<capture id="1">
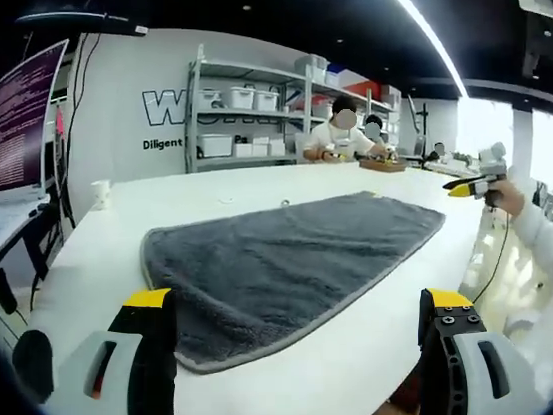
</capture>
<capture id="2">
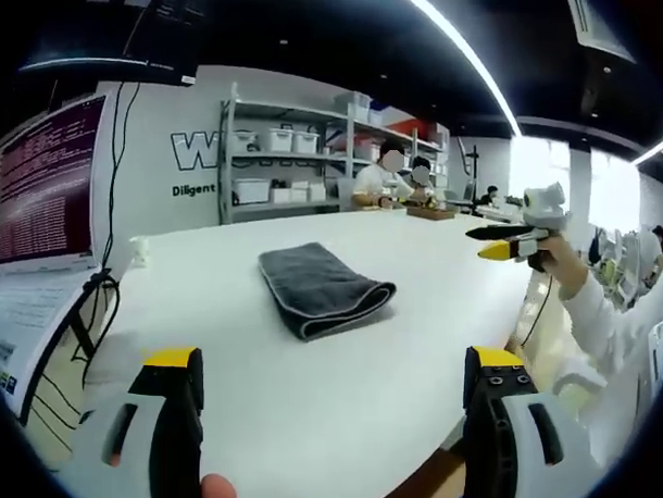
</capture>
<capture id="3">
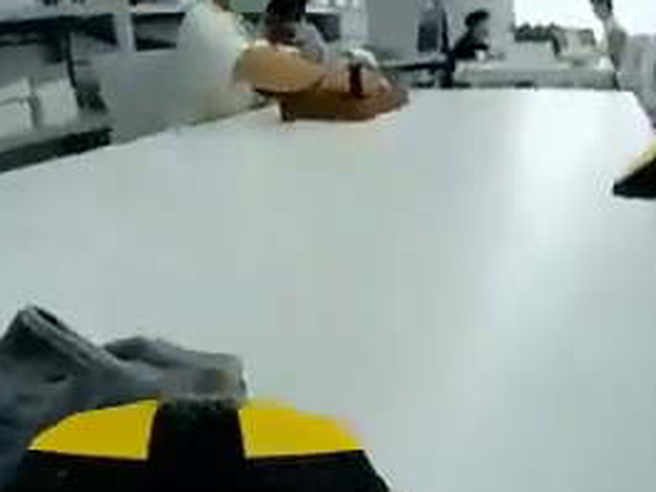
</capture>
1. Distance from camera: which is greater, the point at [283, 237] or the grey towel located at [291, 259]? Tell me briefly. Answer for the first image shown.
Probably the point at [283, 237].
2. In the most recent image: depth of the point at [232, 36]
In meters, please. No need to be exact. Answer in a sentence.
The point at [232, 36] sits about 1.5 metres away.
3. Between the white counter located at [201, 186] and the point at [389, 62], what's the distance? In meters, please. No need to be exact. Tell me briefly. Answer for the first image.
~4.5 metres
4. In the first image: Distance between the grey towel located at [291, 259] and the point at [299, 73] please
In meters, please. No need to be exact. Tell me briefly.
About 3.3 metres, straight-line.
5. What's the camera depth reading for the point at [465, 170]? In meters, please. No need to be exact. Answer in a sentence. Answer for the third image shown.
The depth is 0.8 metres.
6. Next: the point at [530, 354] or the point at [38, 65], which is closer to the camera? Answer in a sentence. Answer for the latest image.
It looks like the point at [530, 354] is nearer.
